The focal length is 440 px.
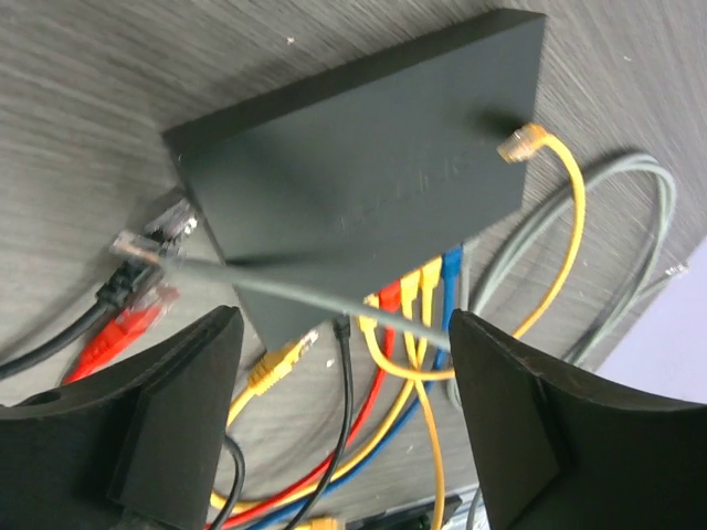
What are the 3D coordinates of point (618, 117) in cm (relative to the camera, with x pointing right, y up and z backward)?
(18.0, 10.3, -29.4)

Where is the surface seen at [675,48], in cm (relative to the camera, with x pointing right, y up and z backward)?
(21.4, 14.6, -28.7)

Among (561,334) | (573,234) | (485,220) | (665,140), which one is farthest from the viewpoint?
(561,334)

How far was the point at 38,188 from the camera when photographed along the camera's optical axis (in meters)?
0.134

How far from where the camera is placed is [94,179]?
0.141 m

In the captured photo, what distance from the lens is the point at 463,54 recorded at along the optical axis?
163mm

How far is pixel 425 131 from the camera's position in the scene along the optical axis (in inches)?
6.85

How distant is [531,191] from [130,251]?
23.9 centimetres

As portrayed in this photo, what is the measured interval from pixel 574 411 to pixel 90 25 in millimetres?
151

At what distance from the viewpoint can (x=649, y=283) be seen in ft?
1.733

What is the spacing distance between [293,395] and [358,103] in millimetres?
177

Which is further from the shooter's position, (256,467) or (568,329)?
(568,329)

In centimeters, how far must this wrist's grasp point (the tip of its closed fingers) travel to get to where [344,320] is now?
9.1

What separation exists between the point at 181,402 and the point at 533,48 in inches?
7.39

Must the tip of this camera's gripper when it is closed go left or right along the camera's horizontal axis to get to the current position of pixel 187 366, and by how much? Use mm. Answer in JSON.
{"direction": "left", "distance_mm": 36}

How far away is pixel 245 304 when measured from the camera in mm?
172

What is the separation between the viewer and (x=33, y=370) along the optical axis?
0.538 feet

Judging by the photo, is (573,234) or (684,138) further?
(684,138)

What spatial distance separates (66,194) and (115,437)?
101 mm

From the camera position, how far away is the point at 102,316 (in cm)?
16.2

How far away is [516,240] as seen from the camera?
0.295 meters

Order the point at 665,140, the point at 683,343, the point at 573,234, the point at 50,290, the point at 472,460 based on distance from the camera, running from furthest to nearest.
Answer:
the point at 683,343 > the point at 472,460 > the point at 665,140 > the point at 573,234 > the point at 50,290

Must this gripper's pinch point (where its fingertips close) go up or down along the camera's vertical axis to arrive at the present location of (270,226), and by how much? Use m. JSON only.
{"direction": "up", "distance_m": 0.033}

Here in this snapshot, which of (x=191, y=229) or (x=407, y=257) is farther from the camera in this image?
(x=407, y=257)

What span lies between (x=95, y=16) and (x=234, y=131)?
0.155 feet

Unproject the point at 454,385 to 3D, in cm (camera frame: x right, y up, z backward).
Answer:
(8.2, -9.8, -35.6)

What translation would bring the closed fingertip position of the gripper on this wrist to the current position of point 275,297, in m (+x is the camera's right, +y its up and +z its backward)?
(-0.029, 0.006, -0.028)
